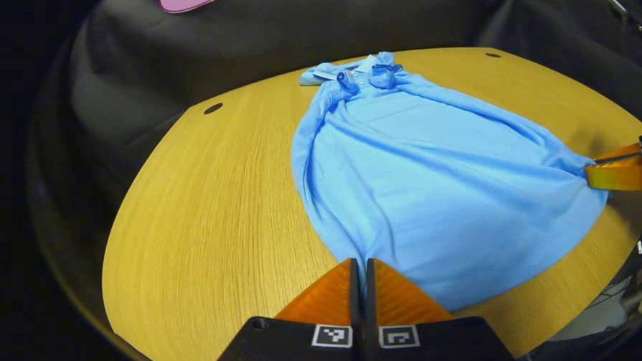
Q1. Give me the range from the camera to the surface at 204,42. In meters, please. Roughly is fine.
A1. 0.45 m.

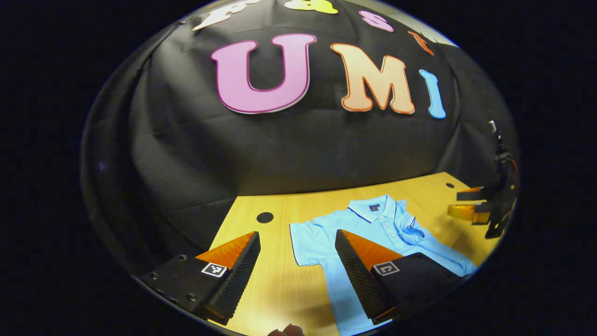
Q2. Give me the range from the camera to the surface at 351,157. In meters, please. Roughly is fine.
A2. 0.48 m.

